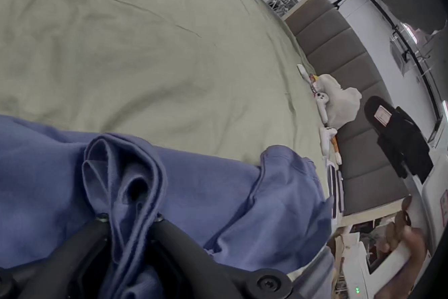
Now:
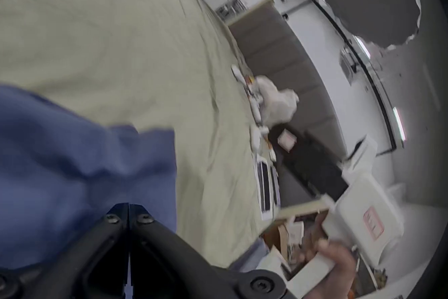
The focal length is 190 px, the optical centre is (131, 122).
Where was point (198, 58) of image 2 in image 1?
[270, 57]
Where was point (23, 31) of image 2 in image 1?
[118, 34]
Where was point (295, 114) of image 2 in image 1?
[358, 113]
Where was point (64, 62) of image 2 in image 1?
[166, 67]
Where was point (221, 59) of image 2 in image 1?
[287, 57]
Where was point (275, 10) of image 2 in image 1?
[326, 0]
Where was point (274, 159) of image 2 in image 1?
[340, 162]
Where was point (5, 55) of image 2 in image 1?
[107, 59]
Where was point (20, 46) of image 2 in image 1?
[120, 50]
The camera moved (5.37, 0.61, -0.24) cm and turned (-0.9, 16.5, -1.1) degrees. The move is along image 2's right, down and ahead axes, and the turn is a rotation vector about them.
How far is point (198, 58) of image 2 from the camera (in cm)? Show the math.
Same point in image 1: (270, 57)
Lens distortion: too large to triangulate
Depth ≈ 44.7 cm
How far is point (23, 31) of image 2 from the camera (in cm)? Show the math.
Same point in image 1: (118, 34)
Lens distortion: too large to triangulate
Depth ≈ 16.3 cm
